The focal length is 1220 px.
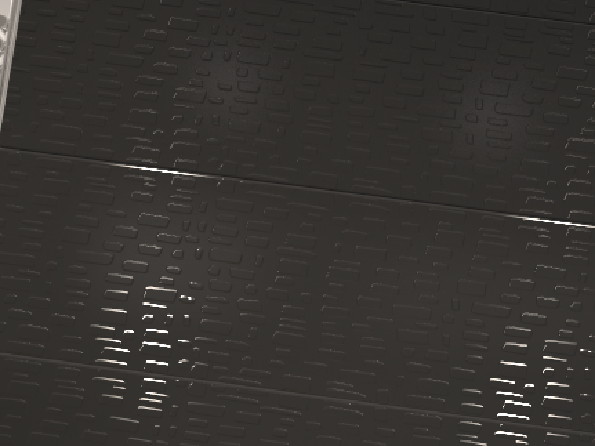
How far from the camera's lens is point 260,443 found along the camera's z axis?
1.62m

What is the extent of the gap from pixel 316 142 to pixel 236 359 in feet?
1.04

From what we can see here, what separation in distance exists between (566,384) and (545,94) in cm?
40

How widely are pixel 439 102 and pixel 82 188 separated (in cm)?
51

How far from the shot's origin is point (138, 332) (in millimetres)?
1646

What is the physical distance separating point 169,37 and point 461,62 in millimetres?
408

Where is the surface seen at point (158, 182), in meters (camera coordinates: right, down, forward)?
(-0.19, -0.05, 1.68)

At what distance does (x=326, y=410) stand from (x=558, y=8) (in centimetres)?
64

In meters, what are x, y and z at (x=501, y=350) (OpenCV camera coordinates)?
(0.27, 0.17, 1.64)

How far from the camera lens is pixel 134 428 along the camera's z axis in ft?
5.33

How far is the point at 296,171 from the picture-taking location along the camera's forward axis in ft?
5.52

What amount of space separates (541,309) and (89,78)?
0.70 metres

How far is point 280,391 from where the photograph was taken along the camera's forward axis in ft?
5.38

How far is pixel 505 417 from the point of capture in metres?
1.63

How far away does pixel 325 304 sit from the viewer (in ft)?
5.42

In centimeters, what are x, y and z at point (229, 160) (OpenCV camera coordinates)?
(-9, -8, 169)

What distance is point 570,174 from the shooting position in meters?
1.68

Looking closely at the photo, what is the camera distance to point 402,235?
1669 mm
